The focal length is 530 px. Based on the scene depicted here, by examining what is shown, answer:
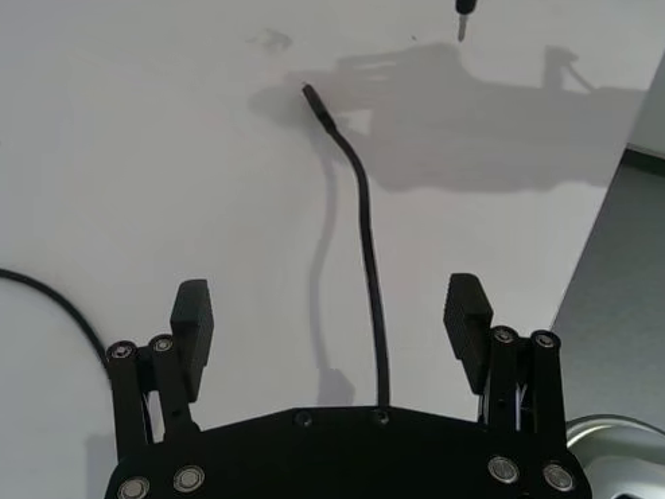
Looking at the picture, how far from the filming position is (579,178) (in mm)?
270

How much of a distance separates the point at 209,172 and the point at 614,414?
0.894 meters

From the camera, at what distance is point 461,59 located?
30.9 centimetres

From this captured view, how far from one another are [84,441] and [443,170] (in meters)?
0.221

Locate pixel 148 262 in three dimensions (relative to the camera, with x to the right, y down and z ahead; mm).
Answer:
(-96, 7, 275)

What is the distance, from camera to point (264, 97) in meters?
0.313

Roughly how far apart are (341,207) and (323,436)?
0.179 metres

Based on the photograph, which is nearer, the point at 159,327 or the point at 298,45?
the point at 159,327

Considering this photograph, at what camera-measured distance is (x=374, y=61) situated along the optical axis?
316mm

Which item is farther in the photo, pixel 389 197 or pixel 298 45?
pixel 298 45

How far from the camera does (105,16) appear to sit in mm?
355

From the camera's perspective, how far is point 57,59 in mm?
343

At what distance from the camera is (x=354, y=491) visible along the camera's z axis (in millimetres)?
98

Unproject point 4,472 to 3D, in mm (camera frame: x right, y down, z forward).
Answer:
(-152, 104, 236)

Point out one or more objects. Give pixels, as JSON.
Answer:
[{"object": "data cable", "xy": [370, 275]}]

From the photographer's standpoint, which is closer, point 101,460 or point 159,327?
point 101,460

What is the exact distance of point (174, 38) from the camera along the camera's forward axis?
34.0 centimetres

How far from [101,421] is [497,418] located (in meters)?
0.191
